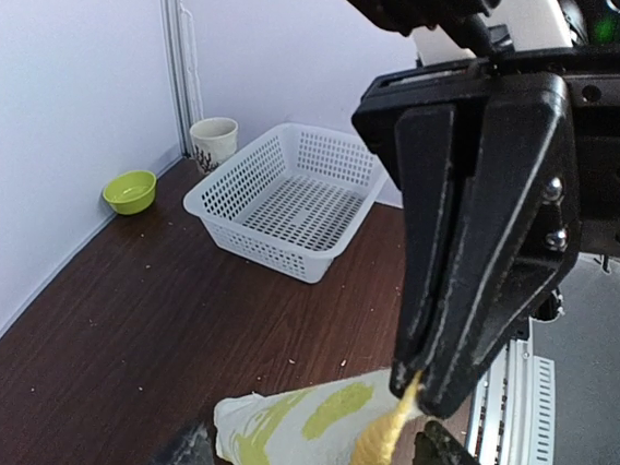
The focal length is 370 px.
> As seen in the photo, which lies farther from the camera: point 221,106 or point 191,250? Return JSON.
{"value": "point 221,106"}
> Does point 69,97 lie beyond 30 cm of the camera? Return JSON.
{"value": true}
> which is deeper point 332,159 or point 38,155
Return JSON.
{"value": "point 332,159"}
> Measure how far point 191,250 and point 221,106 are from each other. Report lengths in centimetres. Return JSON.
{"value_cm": 38.6}
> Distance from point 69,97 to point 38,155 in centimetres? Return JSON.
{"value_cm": 11.5}
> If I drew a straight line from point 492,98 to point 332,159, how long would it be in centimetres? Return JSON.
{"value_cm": 68.4}
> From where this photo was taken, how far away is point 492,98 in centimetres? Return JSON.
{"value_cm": 8.2}
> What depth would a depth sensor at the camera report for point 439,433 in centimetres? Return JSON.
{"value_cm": 7.8}
